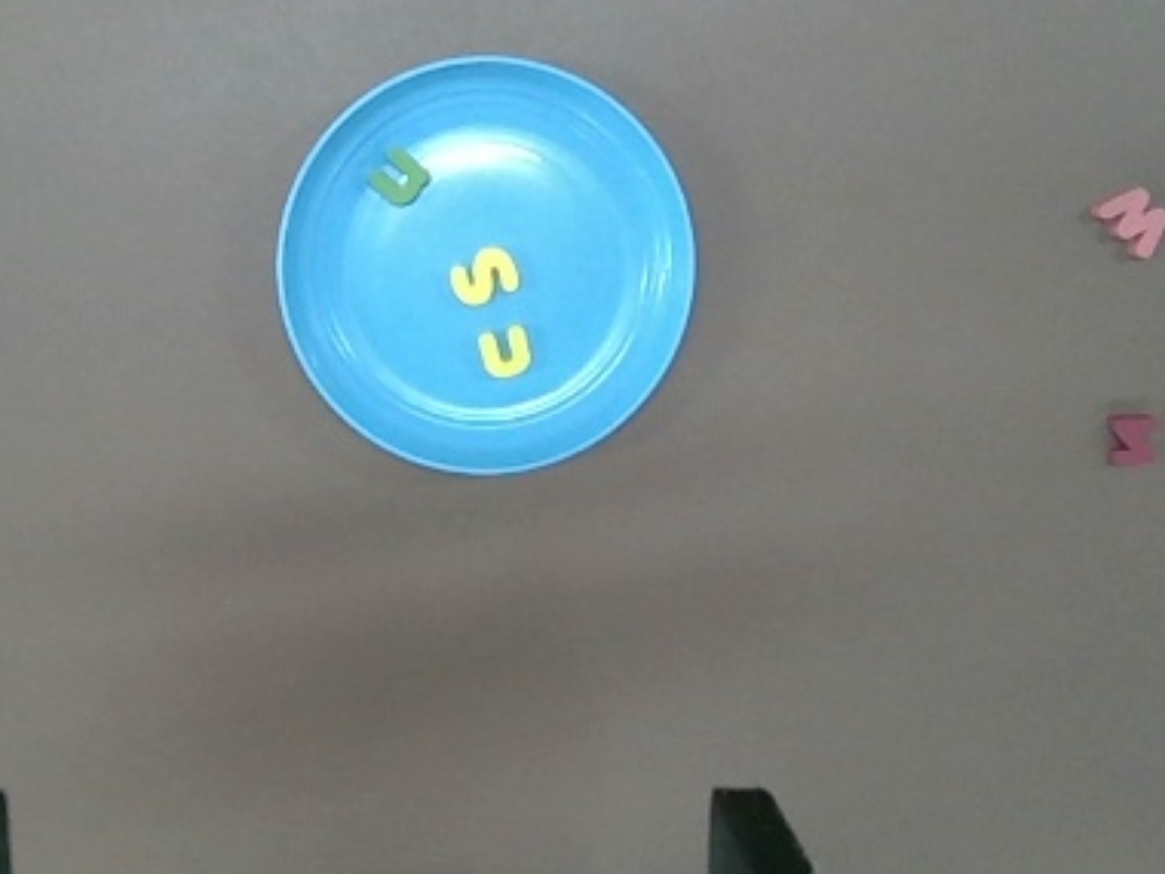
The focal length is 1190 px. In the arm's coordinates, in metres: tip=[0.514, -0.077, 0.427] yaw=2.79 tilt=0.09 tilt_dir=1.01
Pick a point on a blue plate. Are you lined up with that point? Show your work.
Blue plate: pixel (485, 237)
Where the gripper would land: (433, 343)
Error right in the image ~ 0.027 m
Error up in the image ~ 0.050 m
Image right, in the arm's axes = (cos(yaw), sin(yaw)) = (cos(2.79), sin(2.79)) = (-0.939, 0.344)
Image up, in the arm's axes = (-sin(yaw), cos(yaw)) = (-0.344, -0.939)
Move = error right * image right + error up * image up = 0.027 * (-0.939, 0.344) + 0.050 * (-0.344, -0.939) = (-0.043, -0.038) m
Goal = tip + move = (0.514, -0.077) + (-0.043, -0.038) = (0.471, -0.115) m
Length of the move = sqrt((-0.043)**2 + (-0.038)**2) = 0.057 m
Lined up (within 0.02 m)? 0.057 >= 0.02, so no
